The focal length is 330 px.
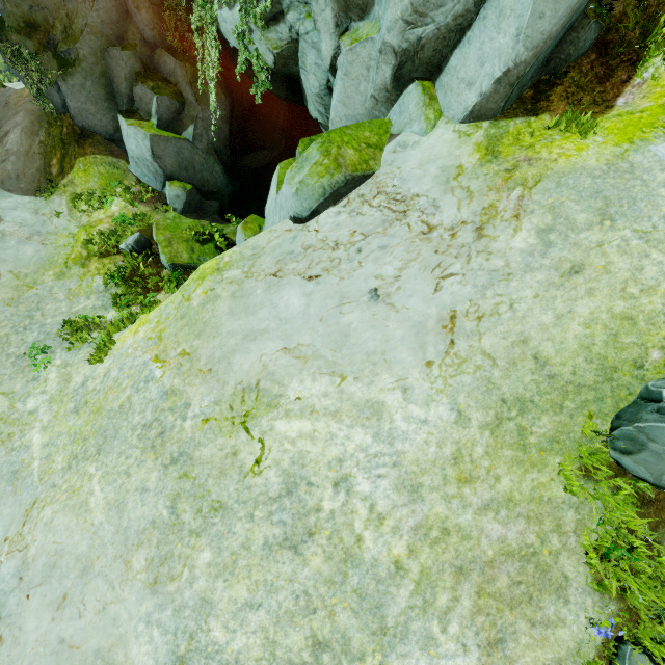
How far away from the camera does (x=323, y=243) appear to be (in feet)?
21.8

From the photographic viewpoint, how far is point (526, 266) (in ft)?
16.7

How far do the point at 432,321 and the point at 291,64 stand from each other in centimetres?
755

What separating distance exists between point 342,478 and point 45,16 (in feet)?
60.1

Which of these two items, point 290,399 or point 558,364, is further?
point 290,399

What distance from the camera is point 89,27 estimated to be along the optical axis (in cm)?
1153

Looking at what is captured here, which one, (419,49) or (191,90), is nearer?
(419,49)

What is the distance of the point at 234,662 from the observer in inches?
187

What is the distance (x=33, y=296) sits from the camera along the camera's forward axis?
36.8ft

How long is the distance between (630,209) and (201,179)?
1397cm

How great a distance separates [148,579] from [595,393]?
7379 mm

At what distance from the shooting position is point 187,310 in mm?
7270

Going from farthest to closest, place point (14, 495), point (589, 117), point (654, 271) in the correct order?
point (14, 495)
point (589, 117)
point (654, 271)

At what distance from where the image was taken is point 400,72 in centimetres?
662

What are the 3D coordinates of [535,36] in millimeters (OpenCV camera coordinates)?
(3076, -4477, 5035)

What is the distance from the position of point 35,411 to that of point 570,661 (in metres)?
12.0

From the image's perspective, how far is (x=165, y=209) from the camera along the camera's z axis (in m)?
13.6

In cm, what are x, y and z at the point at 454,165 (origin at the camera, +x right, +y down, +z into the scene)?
(227, -310, 618)

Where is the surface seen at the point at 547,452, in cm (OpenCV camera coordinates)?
(293, 164, 455)

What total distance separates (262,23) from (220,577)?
1125 cm

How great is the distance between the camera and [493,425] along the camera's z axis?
4.73m

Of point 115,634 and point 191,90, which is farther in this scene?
point 191,90

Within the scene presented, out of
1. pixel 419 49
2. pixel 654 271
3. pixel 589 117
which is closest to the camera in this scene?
pixel 654 271
